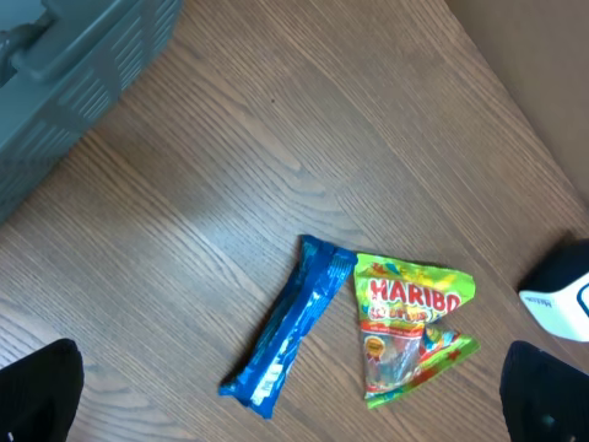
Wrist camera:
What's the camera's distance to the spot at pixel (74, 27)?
Looks like 15.3 cm.
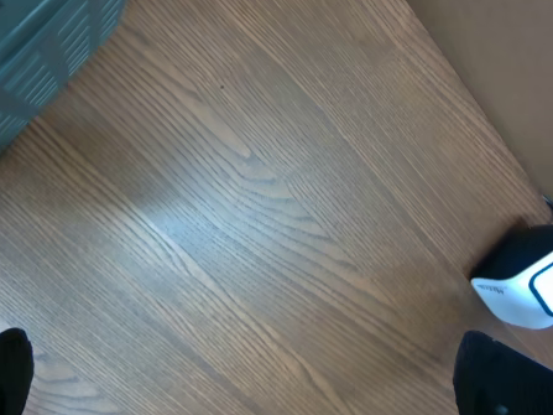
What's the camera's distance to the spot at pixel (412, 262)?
Looks like 50.9 cm.
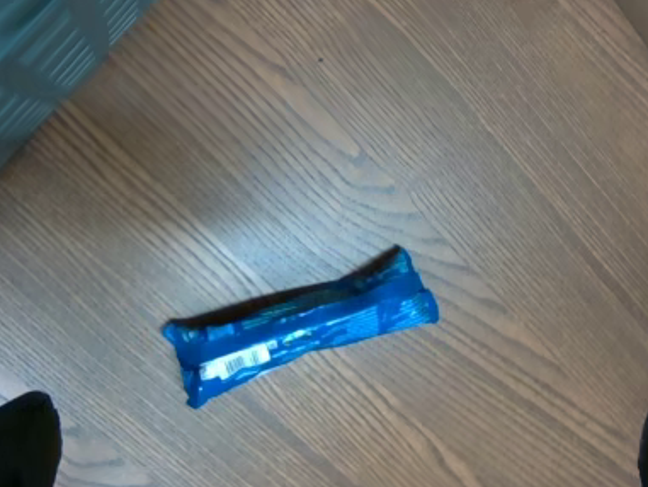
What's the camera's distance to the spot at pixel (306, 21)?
Looks like 39.8 cm.
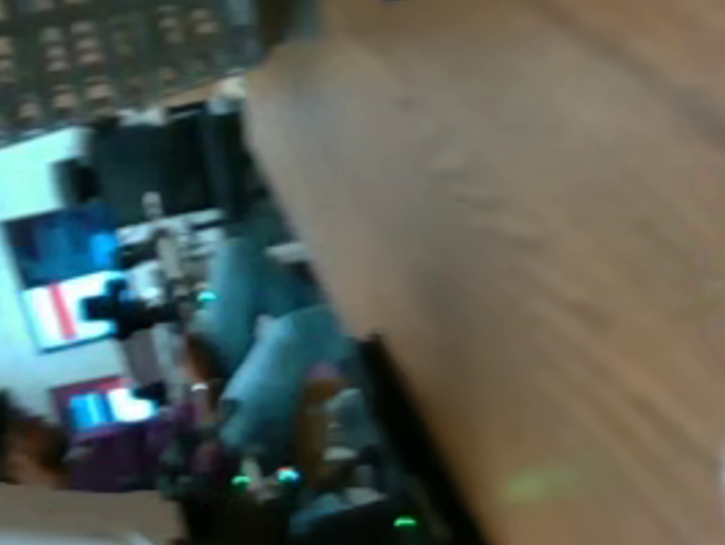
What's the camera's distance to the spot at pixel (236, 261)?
Looks like 259.5 cm.
